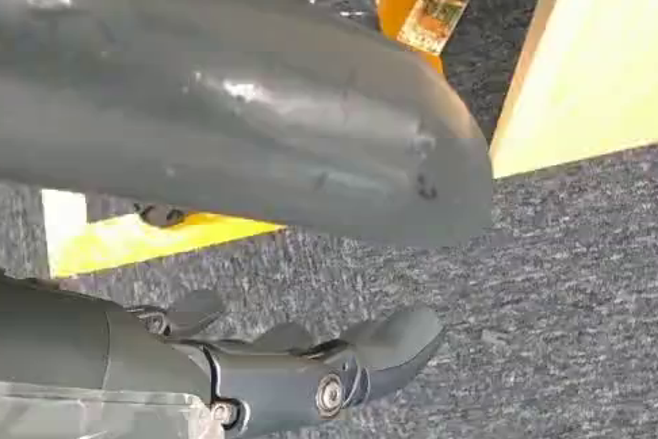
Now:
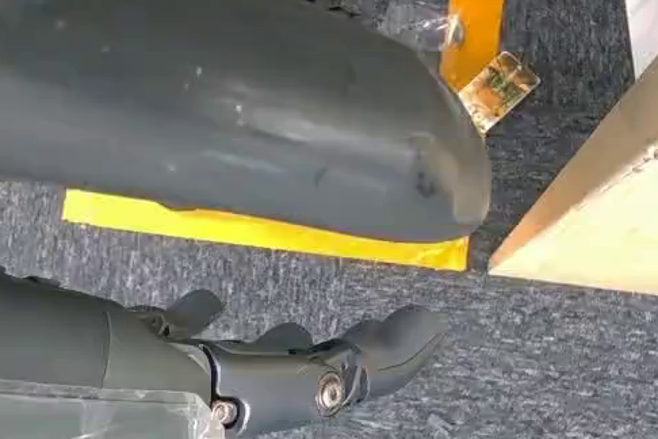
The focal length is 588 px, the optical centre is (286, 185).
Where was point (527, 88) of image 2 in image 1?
[462, 4]
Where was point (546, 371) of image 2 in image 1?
[574, 250]
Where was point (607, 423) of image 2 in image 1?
[646, 277]
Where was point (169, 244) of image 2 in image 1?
[170, 263]
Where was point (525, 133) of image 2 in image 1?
[476, 43]
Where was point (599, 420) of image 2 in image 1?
[638, 277]
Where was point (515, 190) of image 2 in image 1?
[484, 96]
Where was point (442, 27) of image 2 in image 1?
out of view
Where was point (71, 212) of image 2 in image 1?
[58, 267]
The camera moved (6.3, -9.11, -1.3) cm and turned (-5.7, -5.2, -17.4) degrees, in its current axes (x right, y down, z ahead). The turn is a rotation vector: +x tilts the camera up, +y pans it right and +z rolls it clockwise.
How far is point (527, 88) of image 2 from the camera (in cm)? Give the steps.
Match in image 1: (462, 4)
Lens distortion: small
Without the rotation = (462, 4) rotated by (5.7, 5.2, 17.4) degrees = (587, 5)
Parallax in y = 5 - 88 = -83 px
Pixels from centre = 5 - 185 = -180 px
Depth = (focal length * move down - pixels from centre * move ahead) / parallax = (588 * (-9.11) - (-180) * (-1.3)) / (-83) = (-5356.68 - 234) / (-83) = -5590.68 / (-83) = 67.4 cm
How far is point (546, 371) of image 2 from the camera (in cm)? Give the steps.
Match in image 1: (574, 250)
Lens distortion: small
Without the rotation = (574, 250) rotated by (5.7, 5.2, 17.4) degrees = (613, 288)
Parallax in y = 288 - 371 = -83 px
Pixels from centre = 288 - 185 = 103 px
Depth = (focal length * move down - pixels from centre * move ahead) / parallax = (588 * (-9.11) - 103 * (-1.3)) / (-83) = (-5356.68 - (-133.9)) / (-83) = -5222.78 / (-83) = 62.9 cm
